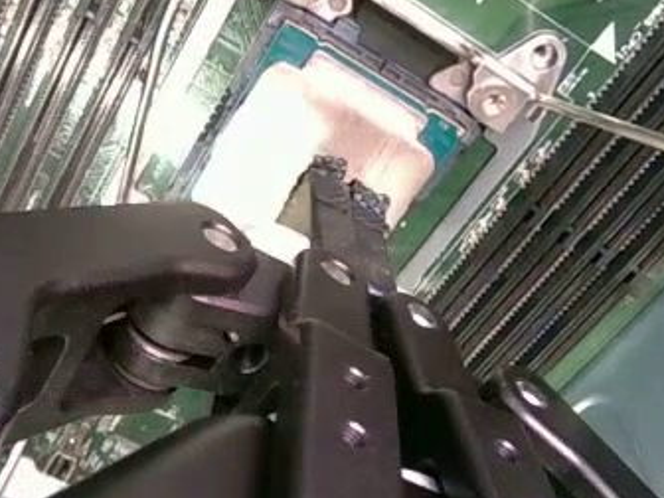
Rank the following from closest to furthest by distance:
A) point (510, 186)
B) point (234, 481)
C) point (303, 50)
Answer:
point (234, 481) < point (303, 50) < point (510, 186)

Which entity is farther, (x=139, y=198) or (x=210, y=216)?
(x=139, y=198)

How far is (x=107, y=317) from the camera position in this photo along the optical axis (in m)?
0.097

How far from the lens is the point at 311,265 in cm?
11.9

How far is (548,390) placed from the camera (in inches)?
4.94

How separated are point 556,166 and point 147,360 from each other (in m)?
0.109

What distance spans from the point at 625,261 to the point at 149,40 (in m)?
0.121

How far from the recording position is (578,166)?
0.582 feet

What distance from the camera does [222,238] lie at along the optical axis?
11.2 cm

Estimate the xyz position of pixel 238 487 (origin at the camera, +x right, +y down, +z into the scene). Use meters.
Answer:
(-0.009, 0.023, 0.075)

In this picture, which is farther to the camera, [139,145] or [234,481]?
[139,145]

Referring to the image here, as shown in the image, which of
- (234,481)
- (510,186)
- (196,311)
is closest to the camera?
(234,481)

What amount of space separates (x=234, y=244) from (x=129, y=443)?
12.9cm

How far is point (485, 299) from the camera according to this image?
7.70 inches

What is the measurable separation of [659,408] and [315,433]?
13.2 centimetres

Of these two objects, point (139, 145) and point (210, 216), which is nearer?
point (210, 216)

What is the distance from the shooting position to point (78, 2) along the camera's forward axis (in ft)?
0.519

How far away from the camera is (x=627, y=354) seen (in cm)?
20.0

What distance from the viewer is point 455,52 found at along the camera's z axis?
167 millimetres

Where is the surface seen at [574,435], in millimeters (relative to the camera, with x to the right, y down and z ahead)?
(35, 27, 115)

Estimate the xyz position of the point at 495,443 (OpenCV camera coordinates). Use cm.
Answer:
(2.0, 2.4, 9.6)

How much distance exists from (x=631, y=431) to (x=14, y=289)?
0.507 ft

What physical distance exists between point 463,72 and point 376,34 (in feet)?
0.066
